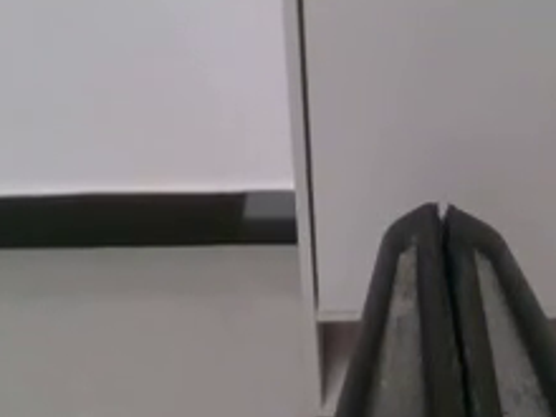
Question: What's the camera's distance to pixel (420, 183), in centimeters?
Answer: 53.6 centimeters, roughly.

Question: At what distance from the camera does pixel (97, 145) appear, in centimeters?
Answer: Approximately 81.1 centimeters.

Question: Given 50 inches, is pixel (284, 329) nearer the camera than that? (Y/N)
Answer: Y.

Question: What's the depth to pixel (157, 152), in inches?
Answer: About 32.1 inches from the camera.

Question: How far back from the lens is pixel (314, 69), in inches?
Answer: Close to 19.3 inches.

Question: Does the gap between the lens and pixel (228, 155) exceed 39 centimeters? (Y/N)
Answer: Y.

